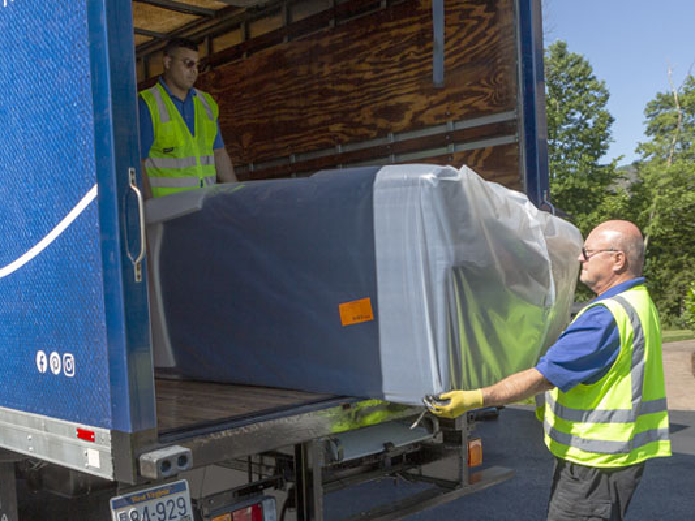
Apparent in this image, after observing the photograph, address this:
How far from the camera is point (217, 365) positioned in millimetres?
3072

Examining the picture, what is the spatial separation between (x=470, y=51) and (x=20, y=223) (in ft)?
8.95

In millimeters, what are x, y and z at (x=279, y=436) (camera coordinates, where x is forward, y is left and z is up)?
(2298, 199, -518)

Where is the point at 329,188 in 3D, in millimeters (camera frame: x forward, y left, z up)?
(2750, 64, 254)

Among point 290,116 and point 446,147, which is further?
point 290,116

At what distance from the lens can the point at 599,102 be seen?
37.4 metres

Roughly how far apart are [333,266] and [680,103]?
37968mm

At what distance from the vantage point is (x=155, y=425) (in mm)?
1949

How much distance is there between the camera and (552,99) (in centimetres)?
3720

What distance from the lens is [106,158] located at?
1856 mm

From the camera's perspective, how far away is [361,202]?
2655mm

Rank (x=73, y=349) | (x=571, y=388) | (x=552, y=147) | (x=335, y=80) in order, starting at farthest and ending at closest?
(x=552, y=147) → (x=335, y=80) → (x=571, y=388) → (x=73, y=349)

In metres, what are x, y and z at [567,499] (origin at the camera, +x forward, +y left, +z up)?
(2.74, -0.77, -0.84)

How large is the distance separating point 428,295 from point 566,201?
35484mm

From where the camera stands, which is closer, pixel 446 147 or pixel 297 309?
pixel 297 309

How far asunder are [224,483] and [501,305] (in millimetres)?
1133

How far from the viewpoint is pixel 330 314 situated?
2728mm

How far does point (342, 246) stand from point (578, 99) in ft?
122

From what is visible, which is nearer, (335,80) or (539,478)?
(335,80)

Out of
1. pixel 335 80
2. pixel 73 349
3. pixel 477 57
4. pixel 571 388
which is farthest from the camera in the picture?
pixel 335 80

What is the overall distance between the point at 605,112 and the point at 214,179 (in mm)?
36468

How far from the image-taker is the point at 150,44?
6197mm

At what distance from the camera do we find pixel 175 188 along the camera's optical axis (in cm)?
378
